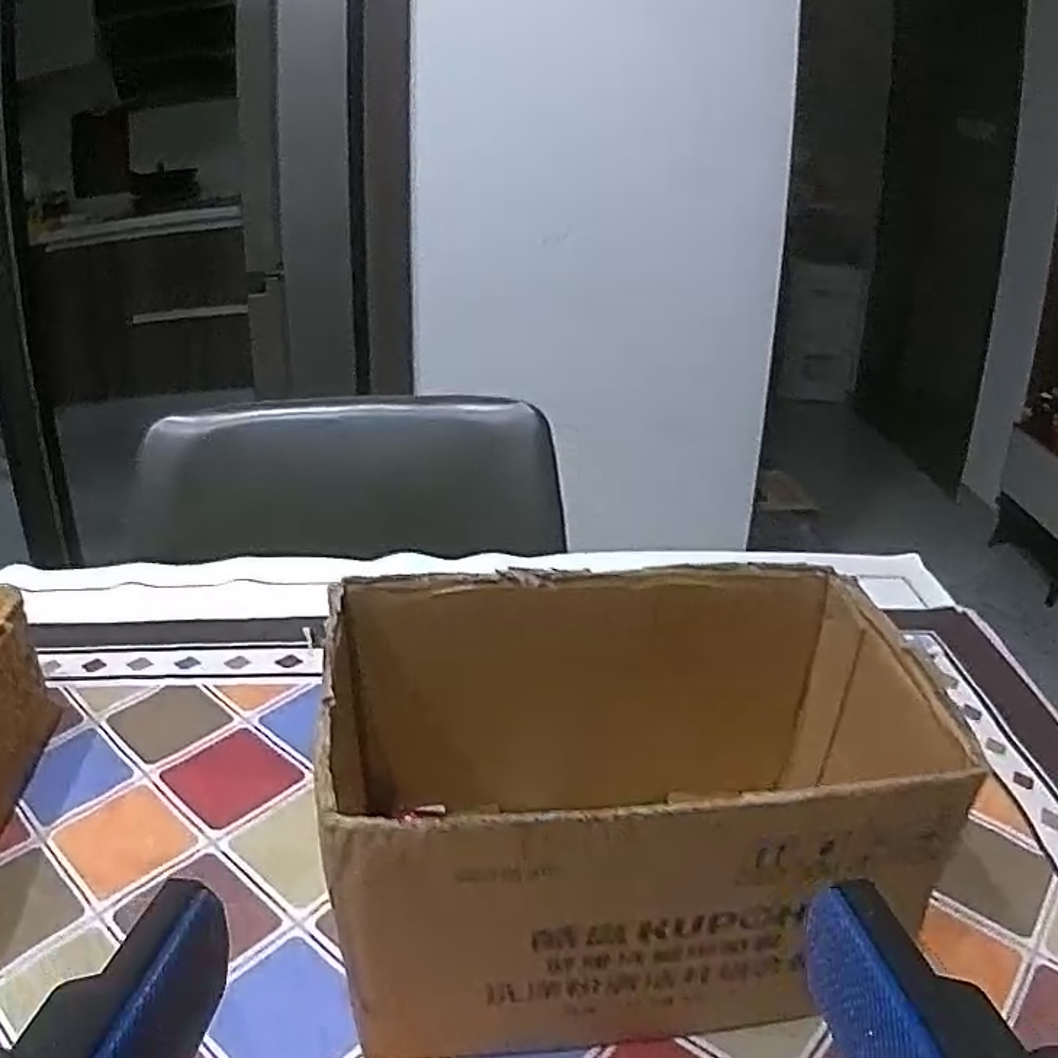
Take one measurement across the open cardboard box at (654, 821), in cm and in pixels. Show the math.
Actual size ≈ 20.3 cm
Edges: (633, 570), (672, 1037)
Size in the image = sqrt((672 - 633)^2 + (1037 - 570)^2) = 469 px
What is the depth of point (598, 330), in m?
1.359
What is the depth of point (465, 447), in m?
0.735
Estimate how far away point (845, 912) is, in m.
0.102
